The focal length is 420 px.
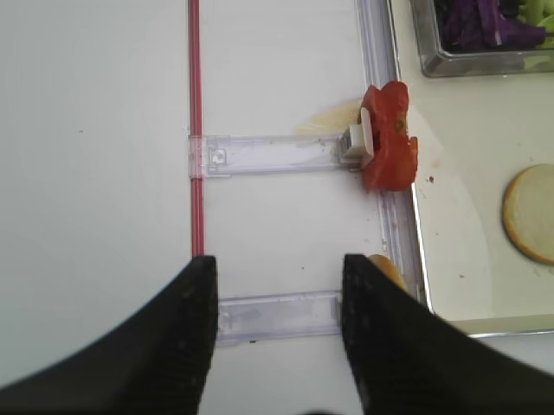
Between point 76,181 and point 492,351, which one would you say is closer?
point 492,351

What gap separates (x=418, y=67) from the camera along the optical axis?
15.97 inches

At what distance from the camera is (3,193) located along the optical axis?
1.193 feet

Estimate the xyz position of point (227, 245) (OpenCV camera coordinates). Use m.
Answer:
(-0.044, 0.050, 0.363)

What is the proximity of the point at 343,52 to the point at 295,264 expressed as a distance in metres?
0.207

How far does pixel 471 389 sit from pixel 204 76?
1.229 ft

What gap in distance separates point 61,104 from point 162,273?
17.8 cm

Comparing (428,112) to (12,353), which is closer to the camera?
(12,353)

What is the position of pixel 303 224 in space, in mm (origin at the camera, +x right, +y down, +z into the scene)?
(22, 33, 370)

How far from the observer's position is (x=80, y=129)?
379mm

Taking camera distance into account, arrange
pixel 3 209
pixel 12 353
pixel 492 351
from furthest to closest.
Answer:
pixel 3 209, pixel 12 353, pixel 492 351

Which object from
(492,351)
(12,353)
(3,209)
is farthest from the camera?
(3,209)

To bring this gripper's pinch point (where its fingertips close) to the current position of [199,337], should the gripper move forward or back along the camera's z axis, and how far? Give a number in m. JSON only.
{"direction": "back", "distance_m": 0.023}

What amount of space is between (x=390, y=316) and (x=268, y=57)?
1.160 ft

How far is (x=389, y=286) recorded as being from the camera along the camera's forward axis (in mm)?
96

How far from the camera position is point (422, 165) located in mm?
385

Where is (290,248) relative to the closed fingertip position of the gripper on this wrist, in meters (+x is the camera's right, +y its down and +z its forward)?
(0.009, 0.025, 0.244)

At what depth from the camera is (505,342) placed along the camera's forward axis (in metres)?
0.355

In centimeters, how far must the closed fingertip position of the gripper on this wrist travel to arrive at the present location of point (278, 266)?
24.3

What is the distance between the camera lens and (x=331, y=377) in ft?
1.131

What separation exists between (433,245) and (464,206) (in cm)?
4.7

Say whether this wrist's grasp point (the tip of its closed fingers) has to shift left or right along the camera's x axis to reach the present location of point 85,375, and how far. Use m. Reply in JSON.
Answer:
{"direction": "left", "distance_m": 0.029}

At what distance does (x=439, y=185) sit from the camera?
38.1 cm

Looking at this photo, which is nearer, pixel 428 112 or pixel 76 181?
pixel 76 181

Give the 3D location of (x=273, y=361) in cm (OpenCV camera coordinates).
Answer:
(-0.4, 14.2, 34.5)

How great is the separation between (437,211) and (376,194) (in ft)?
0.182

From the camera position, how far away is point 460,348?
0.232 ft
